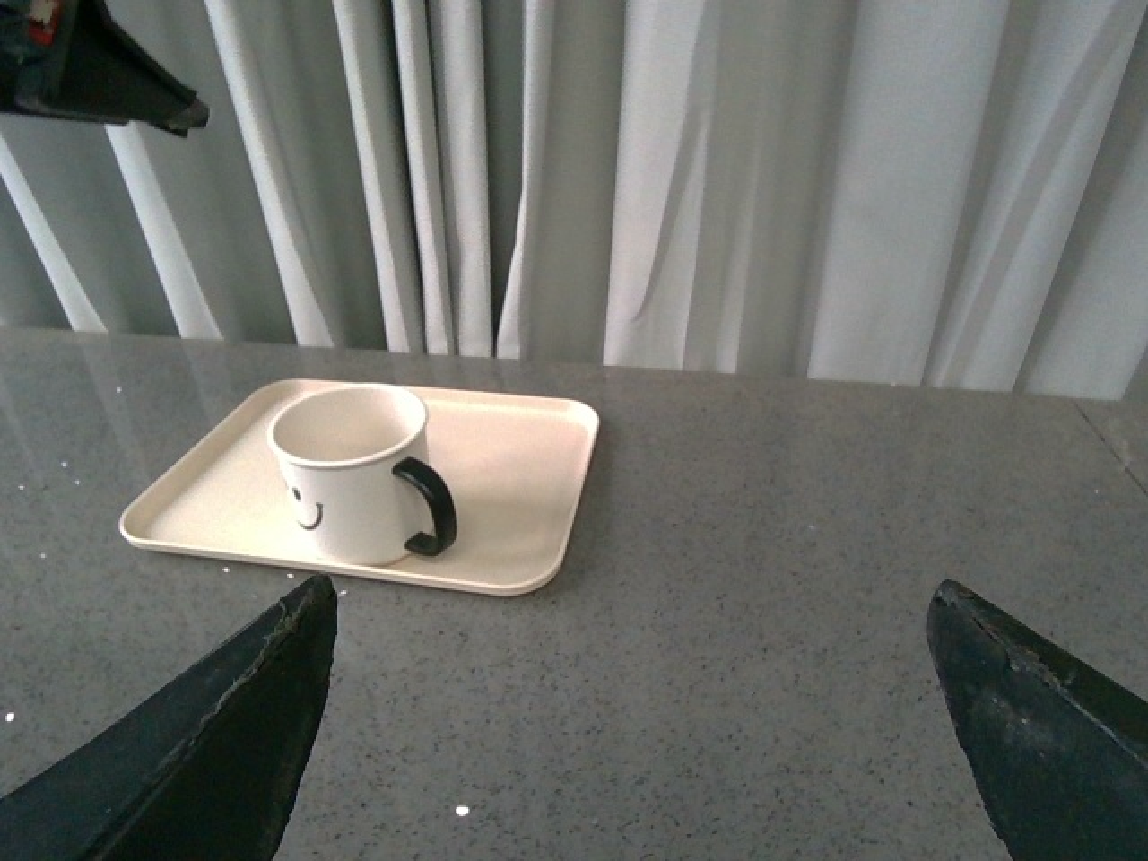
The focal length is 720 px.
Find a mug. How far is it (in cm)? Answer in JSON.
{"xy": [350, 474], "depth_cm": 40.2}
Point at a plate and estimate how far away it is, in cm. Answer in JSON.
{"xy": [522, 467], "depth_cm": 54.6}
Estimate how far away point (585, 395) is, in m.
0.648
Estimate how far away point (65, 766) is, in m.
0.064
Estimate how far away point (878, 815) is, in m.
0.315
